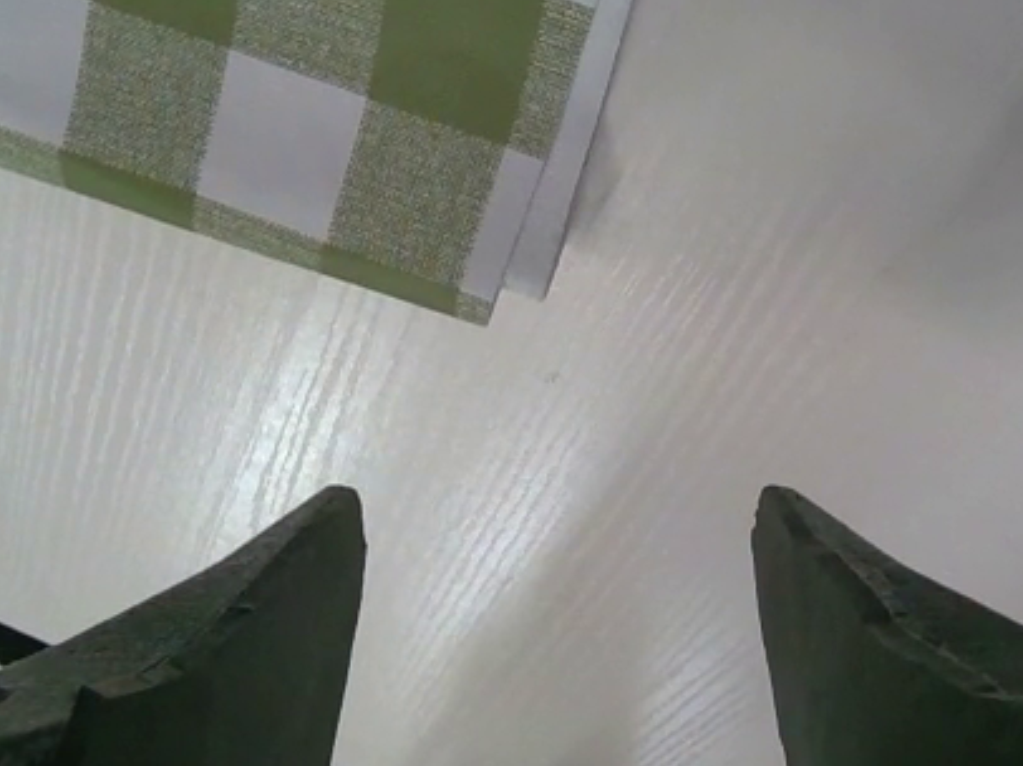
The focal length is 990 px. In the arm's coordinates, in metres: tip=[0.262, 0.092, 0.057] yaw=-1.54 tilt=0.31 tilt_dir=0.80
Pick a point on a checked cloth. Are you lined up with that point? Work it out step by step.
Checked cloth: at (283, 21)
Where the gripper would land: (610, 331)
Error right in the image ≈ -0.055 m
Error up in the image ≈ 0.054 m
Image right, in the arm's axes = (cos(yaw), sin(yaw)) = (cos(-1.54), sin(-1.54)) = (0.031, -1.000)
Image up, in the arm's axes = (-sin(yaw), cos(yaw)) = (1.000, 0.031)
Move = error right × image right + error up × image up = -0.055 × (0.031, -1.000) + 0.054 × (1.000, 0.031) = (0.052, 0.057) m
Goal = tip + move = (0.262, 0.092) + (0.052, 0.057) = (0.314, 0.149) m
Length of the move = √(0.052² + 0.057²) = 0.077 m
Lined up (within 0.02 m)? 0.077 ≥ 0.02, so no
